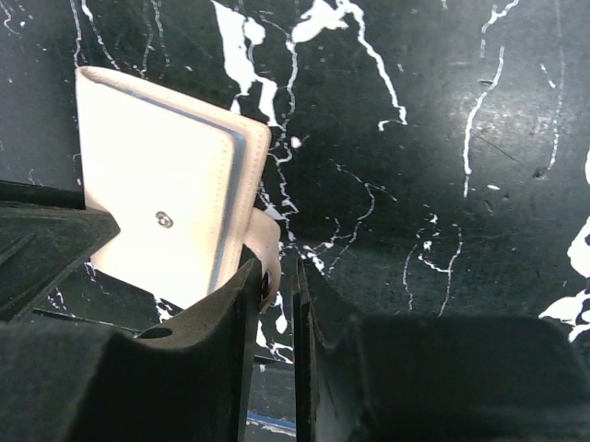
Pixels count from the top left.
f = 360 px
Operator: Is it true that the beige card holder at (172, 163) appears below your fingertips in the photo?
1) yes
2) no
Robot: 2
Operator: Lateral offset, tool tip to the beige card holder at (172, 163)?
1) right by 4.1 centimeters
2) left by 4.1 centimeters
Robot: 2
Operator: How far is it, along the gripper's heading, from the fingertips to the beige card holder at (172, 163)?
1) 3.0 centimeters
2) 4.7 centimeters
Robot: 1
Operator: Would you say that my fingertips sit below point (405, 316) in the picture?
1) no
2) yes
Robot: 1
